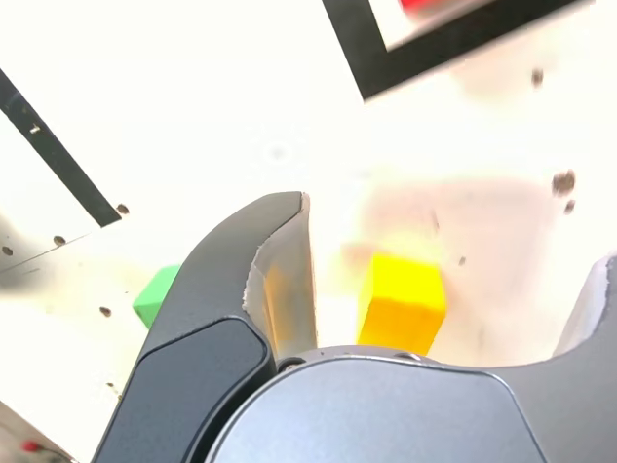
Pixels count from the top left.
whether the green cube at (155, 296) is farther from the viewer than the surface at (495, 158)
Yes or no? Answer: yes
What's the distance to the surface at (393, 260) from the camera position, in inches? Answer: ~8.9 in
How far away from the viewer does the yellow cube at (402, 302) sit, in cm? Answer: ~19.8 cm
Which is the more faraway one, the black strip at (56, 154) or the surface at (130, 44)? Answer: the black strip at (56, 154)
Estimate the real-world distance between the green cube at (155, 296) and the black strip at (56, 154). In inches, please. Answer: ~4.1 in
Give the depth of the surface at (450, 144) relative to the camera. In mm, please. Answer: ~188 mm
